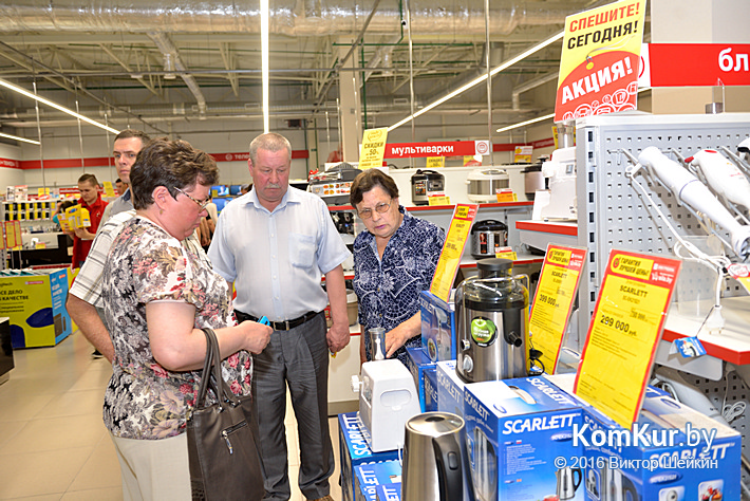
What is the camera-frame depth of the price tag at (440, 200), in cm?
473.0
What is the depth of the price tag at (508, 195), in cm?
467.6
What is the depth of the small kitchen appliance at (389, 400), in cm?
154.6
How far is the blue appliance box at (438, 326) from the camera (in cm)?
177.5
